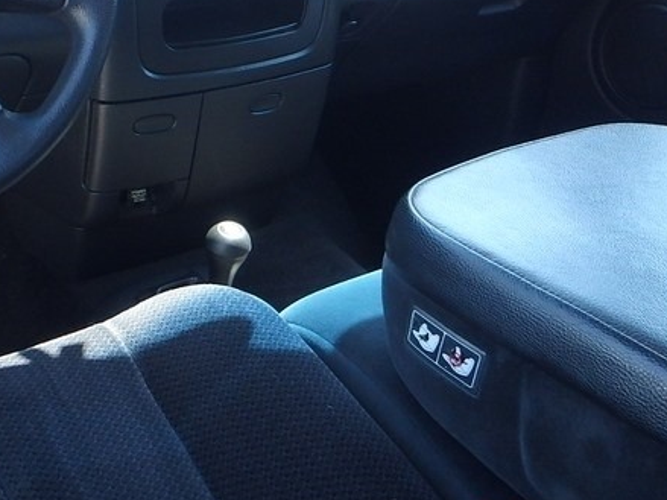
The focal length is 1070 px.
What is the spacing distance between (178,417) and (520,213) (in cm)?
37

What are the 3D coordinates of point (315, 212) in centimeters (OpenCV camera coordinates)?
(-4, -8, 228)

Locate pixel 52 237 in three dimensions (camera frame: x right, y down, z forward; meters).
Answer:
(-0.48, -0.02, 1.79)

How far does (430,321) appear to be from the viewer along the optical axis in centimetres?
100

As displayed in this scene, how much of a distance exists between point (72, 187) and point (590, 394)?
103cm

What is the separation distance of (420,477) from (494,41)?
4.40ft

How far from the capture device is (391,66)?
206 cm

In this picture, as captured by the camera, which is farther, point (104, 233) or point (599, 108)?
point (599, 108)

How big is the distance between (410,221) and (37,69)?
643 mm

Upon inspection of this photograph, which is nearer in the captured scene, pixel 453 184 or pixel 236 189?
pixel 453 184

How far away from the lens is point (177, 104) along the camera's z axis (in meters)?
1.57

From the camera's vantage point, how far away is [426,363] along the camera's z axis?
1.02 m

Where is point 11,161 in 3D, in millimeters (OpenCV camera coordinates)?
(-313, -85, 1007)

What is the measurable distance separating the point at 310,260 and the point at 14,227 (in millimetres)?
595

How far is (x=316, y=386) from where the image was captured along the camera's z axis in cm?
108

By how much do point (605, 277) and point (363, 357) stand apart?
1.17 feet

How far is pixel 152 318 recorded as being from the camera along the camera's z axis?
108 centimetres

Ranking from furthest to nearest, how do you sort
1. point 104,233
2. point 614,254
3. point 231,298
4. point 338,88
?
point 338,88
point 104,233
point 231,298
point 614,254

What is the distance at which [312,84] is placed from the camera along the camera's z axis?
5.70ft

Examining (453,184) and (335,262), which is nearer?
(453,184)

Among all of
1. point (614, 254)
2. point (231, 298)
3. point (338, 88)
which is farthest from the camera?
point (338, 88)

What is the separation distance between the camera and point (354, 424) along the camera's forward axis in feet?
3.45

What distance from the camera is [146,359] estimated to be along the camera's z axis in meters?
1.04
